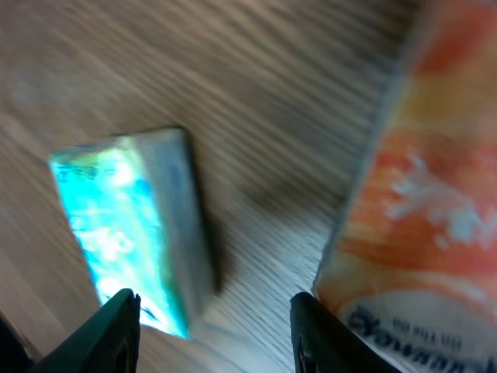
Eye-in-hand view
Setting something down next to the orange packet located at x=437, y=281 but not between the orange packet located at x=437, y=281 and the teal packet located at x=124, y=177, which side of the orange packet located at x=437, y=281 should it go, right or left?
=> right
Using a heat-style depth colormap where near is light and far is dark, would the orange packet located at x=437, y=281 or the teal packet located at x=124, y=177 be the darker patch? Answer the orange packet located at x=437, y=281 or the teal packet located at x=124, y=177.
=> the teal packet
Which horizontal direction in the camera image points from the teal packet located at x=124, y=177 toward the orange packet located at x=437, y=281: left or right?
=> right
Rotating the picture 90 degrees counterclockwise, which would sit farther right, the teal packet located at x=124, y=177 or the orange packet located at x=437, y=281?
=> the orange packet
